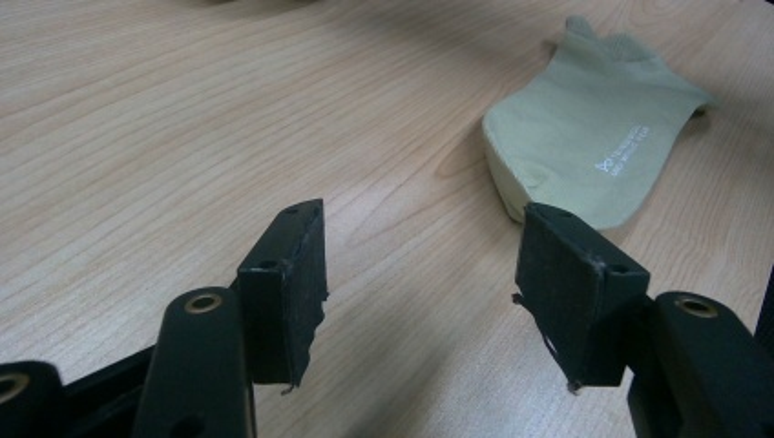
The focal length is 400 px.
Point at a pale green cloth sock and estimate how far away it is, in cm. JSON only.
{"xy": [581, 132], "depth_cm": 19.6}
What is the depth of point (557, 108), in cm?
20.5
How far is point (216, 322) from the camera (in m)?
0.063
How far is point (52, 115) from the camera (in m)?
0.146
